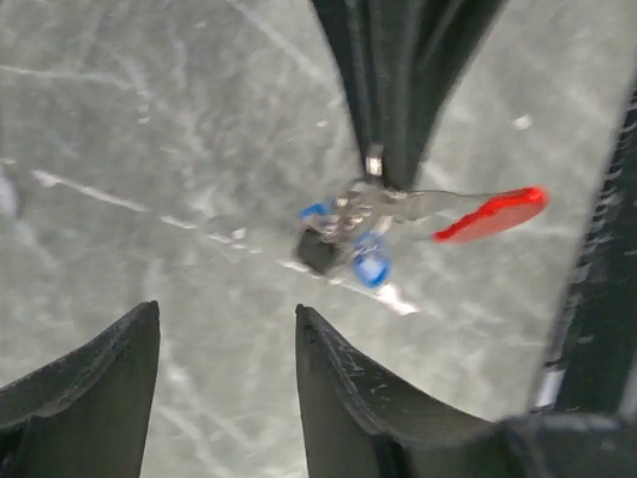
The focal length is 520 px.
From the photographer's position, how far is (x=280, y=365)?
1.311ft

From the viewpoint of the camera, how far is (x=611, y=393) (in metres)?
0.419

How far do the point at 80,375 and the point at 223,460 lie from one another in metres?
0.334

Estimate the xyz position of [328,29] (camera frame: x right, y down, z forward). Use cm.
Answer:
(0.2, -5.7, 14.5)

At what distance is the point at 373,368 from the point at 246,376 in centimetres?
31.2

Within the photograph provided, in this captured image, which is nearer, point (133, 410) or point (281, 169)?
point (133, 410)

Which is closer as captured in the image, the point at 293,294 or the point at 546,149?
the point at 293,294

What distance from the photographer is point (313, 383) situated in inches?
4.20

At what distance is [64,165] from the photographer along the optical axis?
1.316ft

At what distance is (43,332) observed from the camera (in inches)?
15.11

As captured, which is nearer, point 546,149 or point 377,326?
point 377,326

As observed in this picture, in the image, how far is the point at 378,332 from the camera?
0.410 metres

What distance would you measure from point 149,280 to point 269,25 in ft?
0.759

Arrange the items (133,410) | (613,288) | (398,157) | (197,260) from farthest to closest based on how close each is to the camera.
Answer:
(613,288)
(197,260)
(398,157)
(133,410)

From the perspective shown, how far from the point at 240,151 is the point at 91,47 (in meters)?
0.155

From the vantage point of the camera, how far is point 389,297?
16.31 inches

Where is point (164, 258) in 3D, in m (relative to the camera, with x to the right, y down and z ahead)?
(-0.122, 0.016, 0.400)

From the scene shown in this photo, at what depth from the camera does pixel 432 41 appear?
159 mm

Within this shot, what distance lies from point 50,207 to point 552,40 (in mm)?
431

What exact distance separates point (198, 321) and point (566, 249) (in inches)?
11.58

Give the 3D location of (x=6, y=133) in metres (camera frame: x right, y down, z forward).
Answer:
(-0.258, -0.088, 0.399)

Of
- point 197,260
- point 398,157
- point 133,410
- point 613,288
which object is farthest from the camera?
point 613,288

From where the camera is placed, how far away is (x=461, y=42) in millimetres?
169
